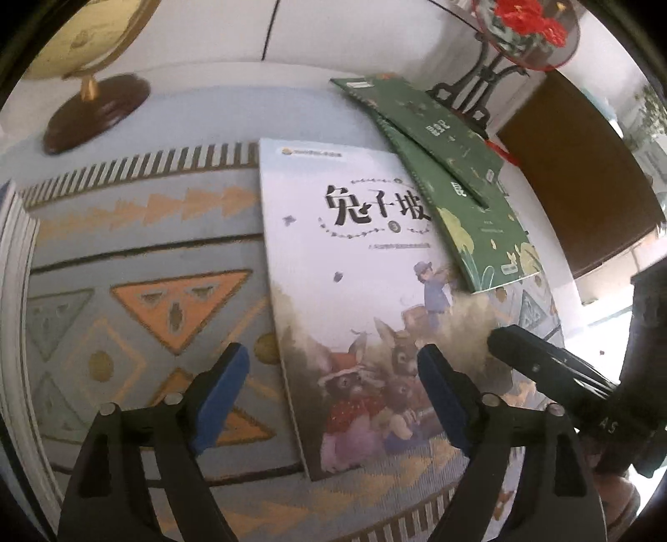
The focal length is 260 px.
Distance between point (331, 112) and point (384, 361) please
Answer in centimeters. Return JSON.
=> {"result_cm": 23.4}
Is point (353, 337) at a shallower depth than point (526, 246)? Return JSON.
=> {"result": true}
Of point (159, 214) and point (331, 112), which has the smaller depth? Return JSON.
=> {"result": "point (159, 214)"}
